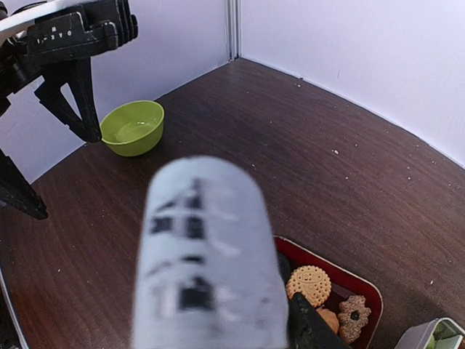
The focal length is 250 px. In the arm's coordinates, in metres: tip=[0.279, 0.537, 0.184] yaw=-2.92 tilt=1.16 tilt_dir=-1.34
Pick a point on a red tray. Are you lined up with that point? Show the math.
Red tray: pixel (347, 283)
Where the gripper would land, going straight down: (243, 336)
Offset right in the picture ≈ 0.117 m
Offset up in the picture ≈ 0.046 m
Picture right, in the arm's axes = (cos(yaw), sin(yaw)) = (cos(-2.92), sin(-2.92)) = (-0.976, -0.220)
Picture up, in the arm's axes = (-sin(yaw), cos(yaw)) = (0.220, -0.976)
Move = offset right * picture right + offset up * picture up = 0.117 * (-0.976, -0.220) + 0.046 * (0.220, -0.976) = (-0.104, -0.071) m
New position = tip + move = (0.279, 0.537) + (-0.104, -0.071) = (0.175, 0.466) m
Length of the move = sqrt((-0.104)^2 + (-0.071)^2) = 0.126 m
Lined up (within 0.02 m)? 0.126 >= 0.02, so no
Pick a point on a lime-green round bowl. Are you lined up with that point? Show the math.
Lime-green round bowl: pixel (133, 127)
Where the gripper would land, going straight down: (243, 336)
Offset right in the picture ≈ -0.188 m
Offset up in the picture ≈ 0.315 m
Picture right, in the arm's axes = (cos(yaw), sin(yaw)) = (cos(-2.92), sin(-2.92)) = (-0.976, -0.220)
Picture up, in the arm's axes = (-sin(yaw), cos(yaw)) = (0.220, -0.976)
Move = offset right * picture right + offset up * picture up = -0.188 * (-0.976, -0.220) + 0.315 * (0.220, -0.976) = (0.253, -0.266) m
New position = tip + move = (0.279, 0.537) + (0.253, -0.266) = (0.532, 0.271) m
Length of the move = sqrt(0.253^2 + (-0.266)^2) = 0.367 m
Lined up (within 0.02 m)? 0.367 >= 0.02, so no
